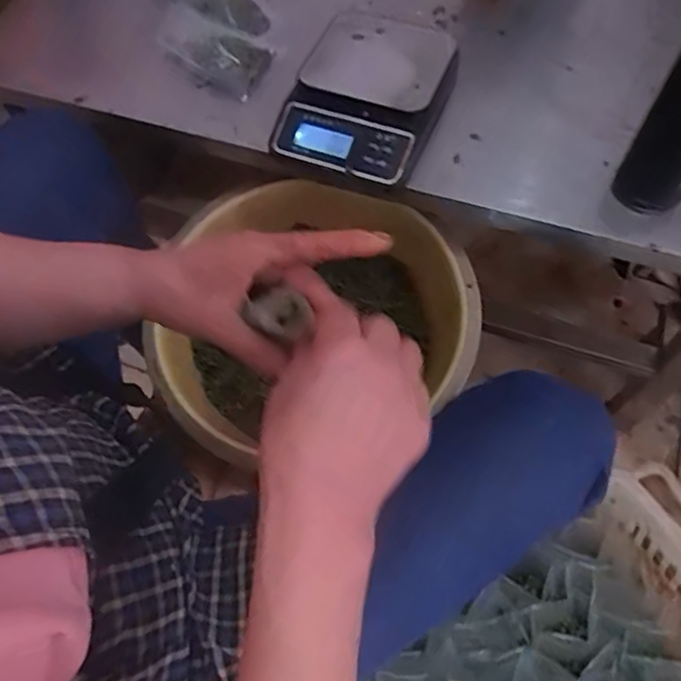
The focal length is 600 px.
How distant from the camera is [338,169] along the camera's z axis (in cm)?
63.4

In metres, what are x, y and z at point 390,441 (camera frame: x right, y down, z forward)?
(0.024, 0.048, 0.283)

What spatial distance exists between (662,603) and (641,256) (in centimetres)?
34.6

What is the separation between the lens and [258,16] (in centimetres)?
79.4

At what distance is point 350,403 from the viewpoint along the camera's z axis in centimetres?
28.2

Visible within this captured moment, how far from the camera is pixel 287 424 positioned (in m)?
0.277

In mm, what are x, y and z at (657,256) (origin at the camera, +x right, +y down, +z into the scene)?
(312, -83, 600)

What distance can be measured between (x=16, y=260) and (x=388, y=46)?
0.483 meters

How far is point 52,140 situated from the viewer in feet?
1.962

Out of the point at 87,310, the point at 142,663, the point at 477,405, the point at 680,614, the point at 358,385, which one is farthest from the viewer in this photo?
the point at 680,614

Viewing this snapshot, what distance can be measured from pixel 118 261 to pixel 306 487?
0.202 metres

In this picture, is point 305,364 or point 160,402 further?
point 160,402

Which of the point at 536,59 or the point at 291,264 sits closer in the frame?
the point at 291,264

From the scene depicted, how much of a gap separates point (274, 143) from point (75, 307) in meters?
0.346

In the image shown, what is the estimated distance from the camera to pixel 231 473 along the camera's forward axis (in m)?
0.630

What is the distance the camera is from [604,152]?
2.246 ft

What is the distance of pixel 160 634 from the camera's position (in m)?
0.365

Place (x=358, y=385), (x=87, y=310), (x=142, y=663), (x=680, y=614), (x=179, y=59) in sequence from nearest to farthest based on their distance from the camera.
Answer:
1. (x=358, y=385)
2. (x=142, y=663)
3. (x=87, y=310)
4. (x=680, y=614)
5. (x=179, y=59)

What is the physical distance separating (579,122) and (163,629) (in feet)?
2.234

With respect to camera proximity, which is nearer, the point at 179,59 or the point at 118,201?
the point at 118,201

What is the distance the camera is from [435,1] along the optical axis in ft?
2.724

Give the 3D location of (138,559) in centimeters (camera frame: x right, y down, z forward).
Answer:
(-12.8, 13.9, 37.4)

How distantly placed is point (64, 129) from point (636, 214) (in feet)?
1.937
